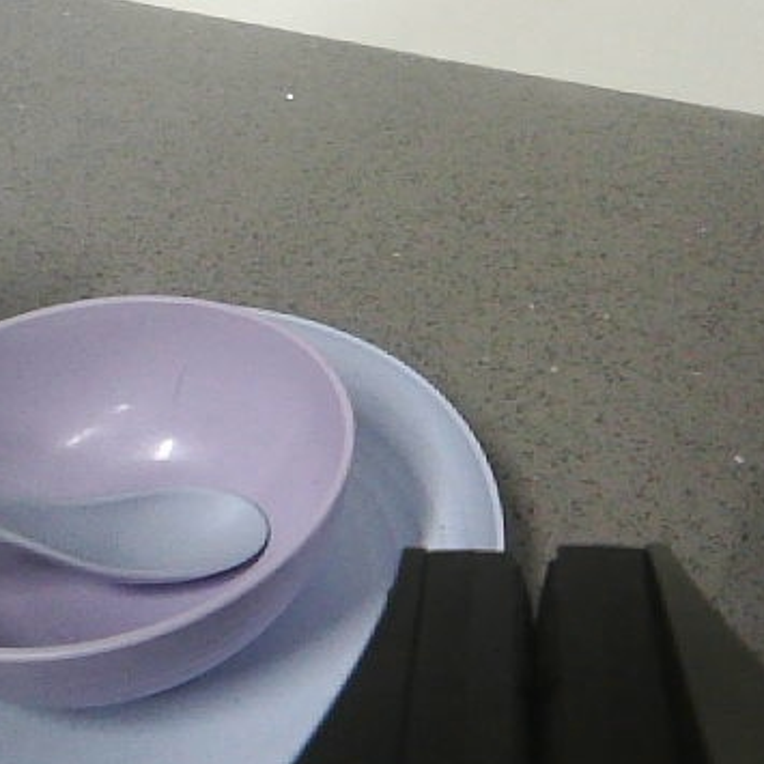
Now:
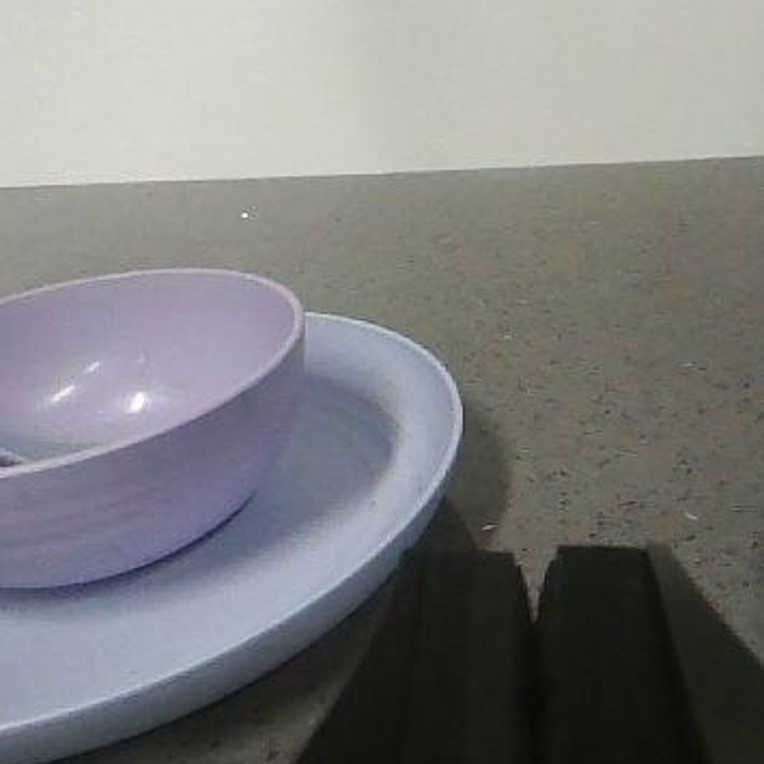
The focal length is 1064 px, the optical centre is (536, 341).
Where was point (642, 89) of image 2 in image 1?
[743, 33]
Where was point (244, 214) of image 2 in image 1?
[289, 94]
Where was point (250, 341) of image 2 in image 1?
[291, 404]
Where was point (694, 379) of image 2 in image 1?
[742, 485]
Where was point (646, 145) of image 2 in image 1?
[733, 92]
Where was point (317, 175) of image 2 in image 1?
[372, 45]
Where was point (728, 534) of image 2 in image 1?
hidden
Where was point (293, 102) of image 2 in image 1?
out of view
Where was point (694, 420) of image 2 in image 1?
[735, 550]
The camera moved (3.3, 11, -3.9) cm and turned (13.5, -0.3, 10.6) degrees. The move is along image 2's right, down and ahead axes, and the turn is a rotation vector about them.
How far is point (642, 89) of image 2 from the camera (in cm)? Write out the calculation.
Match in image 1: (743, 33)
Lens distortion: small
Without the rotation = (743, 33) rotated by (-13.5, 0.3, -10.6) degrees = (705, 259)
Parallax in y = 259 − 89 = 170 px
Pixels from centre = 259 − 341 = -82 px
Depth = (focal length × move down − pixels from centre × move ahead) / parallax = (1064 × 11 − (-82) × (-3.9)) / 170 = (11704 − 319.8) / 170 = 11384.2 / 170 = 67.0 cm
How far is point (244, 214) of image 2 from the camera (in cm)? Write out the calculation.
Match in image 1: (289, 94)
Lens distortion: small
Without the rotation = (289, 94) rotated by (-13.5, 0.3, -10.6) degrees = (283, 395)
Parallax in y = 395 − 214 = 181 px
Pixels from centre = 395 − 341 = 54 px
Depth = (focal length × move down − pixels from centre × move ahead) / parallax = (1064 × 11 − 54 × (-3.9)) / 181 = (11704 − (-210.6)) / 181 = 11914.6 / 181 = 65.8 cm
